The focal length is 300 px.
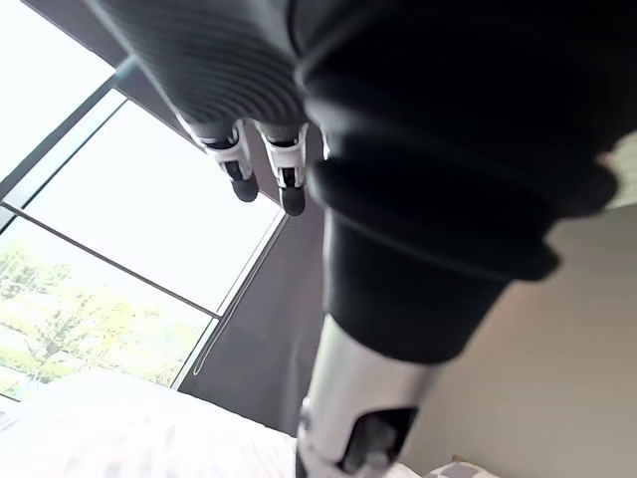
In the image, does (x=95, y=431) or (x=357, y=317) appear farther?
(x=95, y=431)

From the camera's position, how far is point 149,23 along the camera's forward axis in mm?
55

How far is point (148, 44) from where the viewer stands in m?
0.061

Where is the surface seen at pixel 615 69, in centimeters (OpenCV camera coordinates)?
(4.0, -2.5, 4.1)

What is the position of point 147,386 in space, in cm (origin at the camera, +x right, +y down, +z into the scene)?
(-50.8, 39.1, 85.0)

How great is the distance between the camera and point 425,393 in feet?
0.223

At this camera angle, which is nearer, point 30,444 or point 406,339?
point 406,339

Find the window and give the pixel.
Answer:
(130, 229)

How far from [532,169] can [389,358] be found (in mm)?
43

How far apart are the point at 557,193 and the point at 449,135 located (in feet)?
0.069

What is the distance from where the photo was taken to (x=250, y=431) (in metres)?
0.857

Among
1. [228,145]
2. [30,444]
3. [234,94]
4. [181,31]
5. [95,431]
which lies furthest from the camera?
[95,431]

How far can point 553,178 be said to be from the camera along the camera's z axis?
0.048m

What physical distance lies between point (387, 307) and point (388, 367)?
0.049 ft

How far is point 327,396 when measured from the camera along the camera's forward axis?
7.4 centimetres

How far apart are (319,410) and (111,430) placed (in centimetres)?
66.6

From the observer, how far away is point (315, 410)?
85mm

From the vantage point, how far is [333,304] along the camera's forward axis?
68 millimetres
